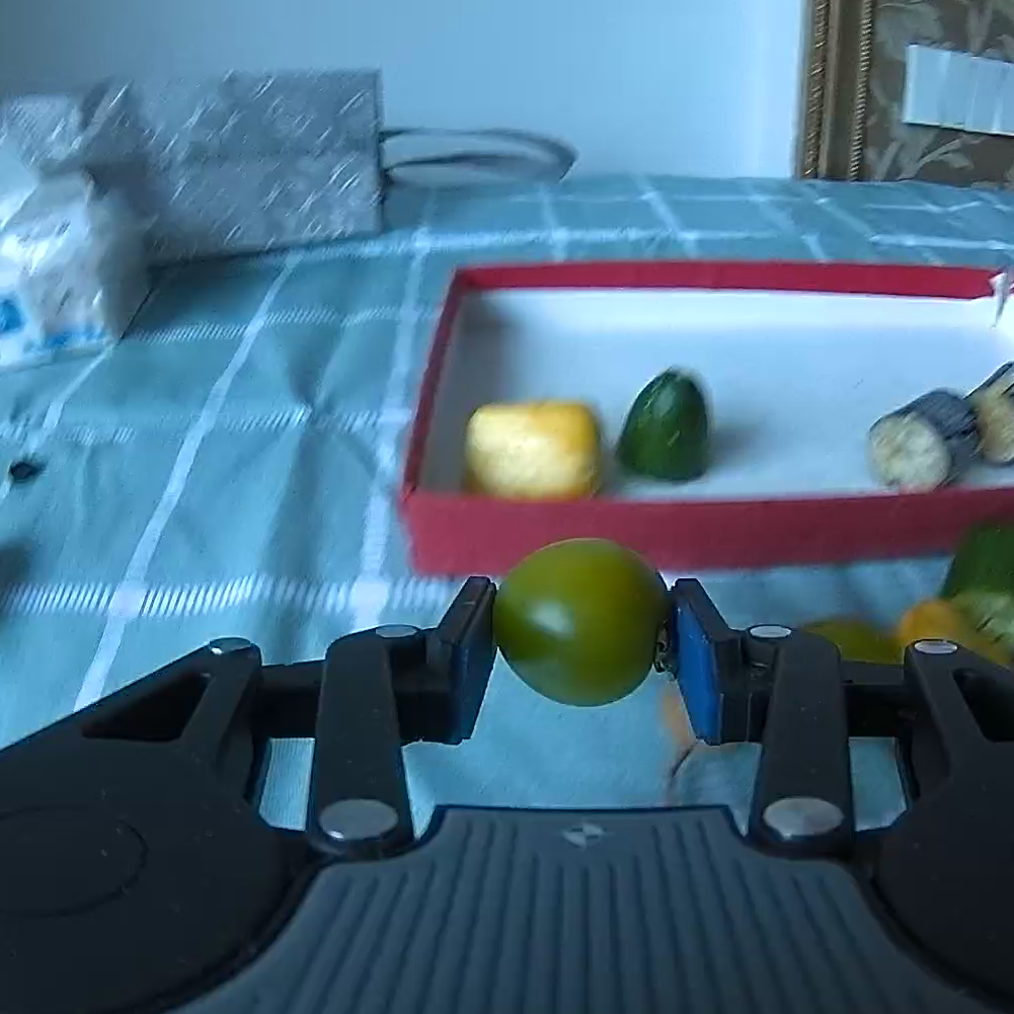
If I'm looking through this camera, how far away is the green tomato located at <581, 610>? Estimated at 12.6 cm.
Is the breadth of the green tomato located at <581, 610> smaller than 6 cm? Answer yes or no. Yes.
